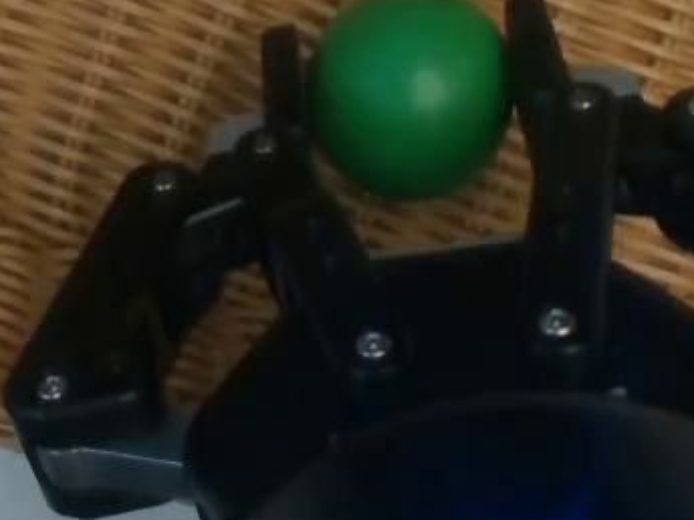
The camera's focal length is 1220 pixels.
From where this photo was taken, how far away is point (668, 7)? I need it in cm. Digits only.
29.6
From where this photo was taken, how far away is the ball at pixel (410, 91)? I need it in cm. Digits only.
21.4
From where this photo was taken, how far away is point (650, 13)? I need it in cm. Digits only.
29.8
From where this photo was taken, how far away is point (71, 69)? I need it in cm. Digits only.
28.7
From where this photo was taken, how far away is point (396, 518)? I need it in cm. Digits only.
11.7
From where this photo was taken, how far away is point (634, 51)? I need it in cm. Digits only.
29.9
